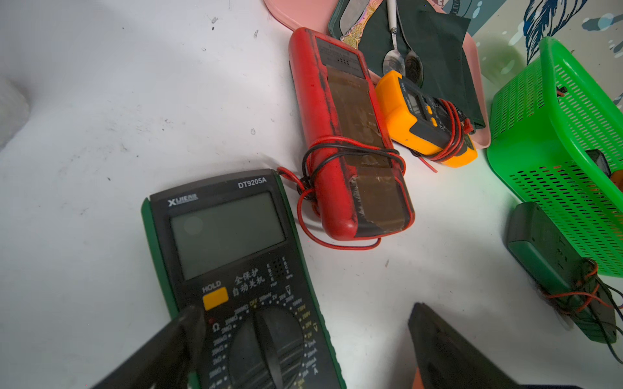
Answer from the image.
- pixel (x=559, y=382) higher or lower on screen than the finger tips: lower
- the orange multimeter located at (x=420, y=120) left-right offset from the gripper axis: 4.3 inches to the right
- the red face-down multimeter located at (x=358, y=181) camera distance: 6.5 inches
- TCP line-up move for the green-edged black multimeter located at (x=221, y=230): 2.1 inches to the left and 0.3 inches up
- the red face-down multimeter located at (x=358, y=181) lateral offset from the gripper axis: 1.5 inches to the right
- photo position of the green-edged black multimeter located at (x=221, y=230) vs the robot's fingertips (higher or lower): higher
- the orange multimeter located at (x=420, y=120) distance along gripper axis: 6.2 inches
